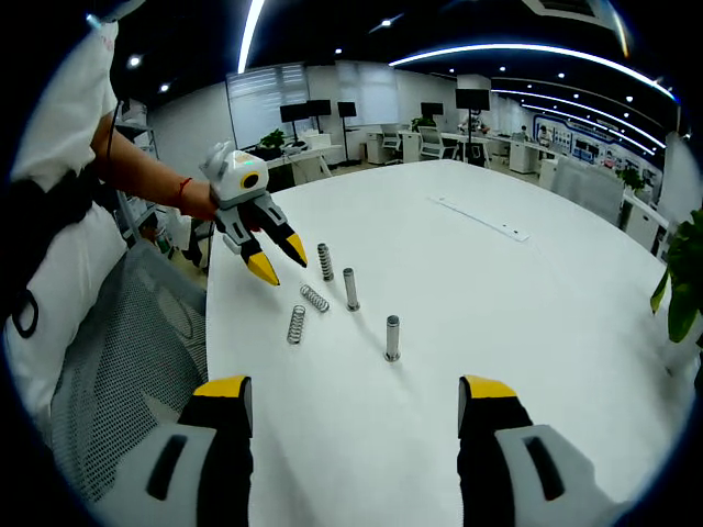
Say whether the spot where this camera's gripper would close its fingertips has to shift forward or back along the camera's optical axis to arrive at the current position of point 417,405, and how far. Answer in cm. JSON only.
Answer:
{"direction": "forward", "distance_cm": 5.7}

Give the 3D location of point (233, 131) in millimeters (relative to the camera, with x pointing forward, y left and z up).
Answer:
(3402, 2375, 2722)

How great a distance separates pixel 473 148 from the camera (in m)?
3.312

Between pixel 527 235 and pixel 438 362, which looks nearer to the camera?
pixel 438 362

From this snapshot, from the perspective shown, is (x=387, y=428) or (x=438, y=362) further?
(x=438, y=362)

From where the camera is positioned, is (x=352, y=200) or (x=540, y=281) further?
(x=352, y=200)

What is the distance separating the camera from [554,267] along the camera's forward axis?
0.311 meters

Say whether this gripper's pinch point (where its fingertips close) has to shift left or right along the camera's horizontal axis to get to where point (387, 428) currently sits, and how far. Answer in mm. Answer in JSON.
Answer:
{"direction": "right", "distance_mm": 23}

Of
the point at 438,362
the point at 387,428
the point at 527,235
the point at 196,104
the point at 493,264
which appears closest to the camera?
the point at 387,428

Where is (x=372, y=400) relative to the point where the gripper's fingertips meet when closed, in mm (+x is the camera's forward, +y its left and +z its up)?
(68, -12, -59)

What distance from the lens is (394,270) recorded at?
1.159 feet

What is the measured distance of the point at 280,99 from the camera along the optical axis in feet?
11.403

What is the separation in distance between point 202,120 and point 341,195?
4.551 metres

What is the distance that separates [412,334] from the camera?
25.3 centimetres

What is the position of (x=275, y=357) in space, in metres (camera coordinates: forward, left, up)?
(0.242, 0.093, -0.098)

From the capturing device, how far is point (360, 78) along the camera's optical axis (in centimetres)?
380.6

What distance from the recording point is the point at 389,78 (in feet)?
13.104

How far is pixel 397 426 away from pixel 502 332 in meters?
0.167

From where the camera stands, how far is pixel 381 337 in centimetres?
25.4

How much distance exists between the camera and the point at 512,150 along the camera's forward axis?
12.446ft

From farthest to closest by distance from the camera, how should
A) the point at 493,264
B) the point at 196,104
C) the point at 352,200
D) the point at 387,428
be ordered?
1. the point at 196,104
2. the point at 352,200
3. the point at 493,264
4. the point at 387,428

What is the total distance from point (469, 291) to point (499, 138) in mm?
5399

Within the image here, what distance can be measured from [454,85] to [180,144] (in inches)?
276.31

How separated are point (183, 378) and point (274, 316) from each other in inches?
6.43

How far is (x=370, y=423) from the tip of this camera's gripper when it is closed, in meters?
0.088

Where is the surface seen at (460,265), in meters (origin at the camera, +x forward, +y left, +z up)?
(0.347, -0.169, 0.011)

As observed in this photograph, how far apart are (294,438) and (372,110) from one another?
5637 mm
